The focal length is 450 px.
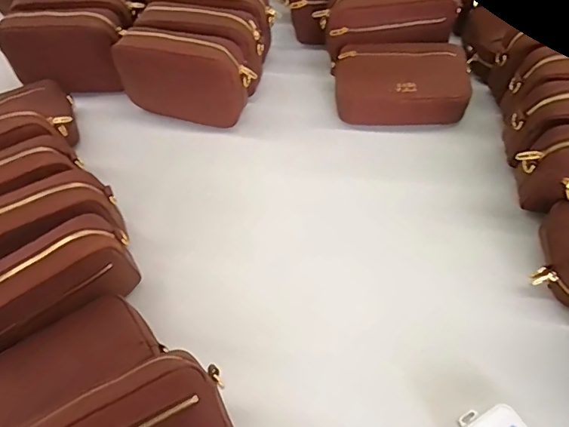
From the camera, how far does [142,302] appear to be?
22.17 inches

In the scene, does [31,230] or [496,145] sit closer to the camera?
[31,230]

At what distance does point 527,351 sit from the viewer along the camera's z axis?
52.2 cm

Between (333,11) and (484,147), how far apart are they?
0.294m

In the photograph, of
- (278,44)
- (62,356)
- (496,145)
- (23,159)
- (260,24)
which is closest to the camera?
(62,356)

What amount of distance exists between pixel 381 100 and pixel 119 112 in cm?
41.7

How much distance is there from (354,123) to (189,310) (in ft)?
1.189

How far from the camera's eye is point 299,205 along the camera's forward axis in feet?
2.068

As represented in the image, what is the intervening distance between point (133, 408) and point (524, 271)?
0.458m

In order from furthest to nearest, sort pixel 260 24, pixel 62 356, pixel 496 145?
pixel 260 24 → pixel 496 145 → pixel 62 356

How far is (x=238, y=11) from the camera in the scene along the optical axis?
26.27 inches

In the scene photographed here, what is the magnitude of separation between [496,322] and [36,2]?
0.810 m

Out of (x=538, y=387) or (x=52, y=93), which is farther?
(x=52, y=93)

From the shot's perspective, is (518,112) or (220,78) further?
(220,78)

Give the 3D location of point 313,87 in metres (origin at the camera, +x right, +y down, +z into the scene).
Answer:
(0.048, -0.208, 0.743)

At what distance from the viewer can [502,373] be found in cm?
52.9

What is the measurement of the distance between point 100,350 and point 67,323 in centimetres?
5.3

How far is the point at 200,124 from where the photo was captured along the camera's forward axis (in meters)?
0.717

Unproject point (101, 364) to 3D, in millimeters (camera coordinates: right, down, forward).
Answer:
(-190, 156, 468)

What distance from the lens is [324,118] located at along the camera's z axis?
0.703m

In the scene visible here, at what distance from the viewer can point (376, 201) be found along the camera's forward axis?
2.015ft

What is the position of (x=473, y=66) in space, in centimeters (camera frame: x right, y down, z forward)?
(29.1, -22.6, 69.4)

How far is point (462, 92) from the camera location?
623 mm
